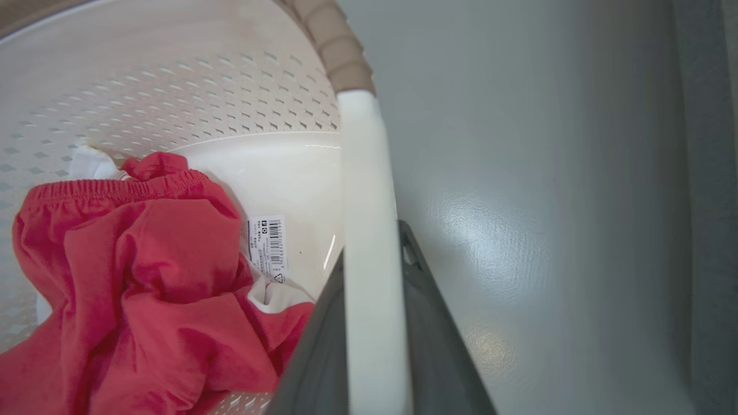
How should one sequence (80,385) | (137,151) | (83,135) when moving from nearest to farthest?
1. (80,385)
2. (83,135)
3. (137,151)

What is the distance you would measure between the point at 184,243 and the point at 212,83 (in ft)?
0.332

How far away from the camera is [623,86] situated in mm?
203

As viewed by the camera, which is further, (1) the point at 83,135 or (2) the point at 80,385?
(1) the point at 83,135

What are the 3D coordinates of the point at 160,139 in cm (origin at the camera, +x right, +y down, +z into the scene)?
(-15.7, -5.2, 20.9)

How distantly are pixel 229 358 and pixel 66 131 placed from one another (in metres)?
0.185

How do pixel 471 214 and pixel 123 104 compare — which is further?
pixel 471 214

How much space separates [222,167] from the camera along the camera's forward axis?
0.225m

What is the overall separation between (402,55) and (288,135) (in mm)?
118

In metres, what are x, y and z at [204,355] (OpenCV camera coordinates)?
(-0.098, 0.089, 0.165)

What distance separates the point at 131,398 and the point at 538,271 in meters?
0.283

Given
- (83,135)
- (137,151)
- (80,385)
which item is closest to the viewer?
(80,385)

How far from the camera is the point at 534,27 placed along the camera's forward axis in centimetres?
21.6

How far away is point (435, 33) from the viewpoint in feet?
0.758

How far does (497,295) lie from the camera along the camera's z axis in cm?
22.6

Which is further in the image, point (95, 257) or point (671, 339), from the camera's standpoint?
point (671, 339)

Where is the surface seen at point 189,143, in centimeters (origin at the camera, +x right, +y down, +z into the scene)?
(-14.1, -5.0, 21.9)

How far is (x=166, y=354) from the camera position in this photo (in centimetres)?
15.6

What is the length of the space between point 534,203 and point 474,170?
51 mm

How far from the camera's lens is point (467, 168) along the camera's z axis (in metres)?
0.227

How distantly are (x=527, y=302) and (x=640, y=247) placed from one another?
0.090 metres

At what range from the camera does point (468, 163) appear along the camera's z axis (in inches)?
8.95

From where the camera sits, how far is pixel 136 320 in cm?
15.8
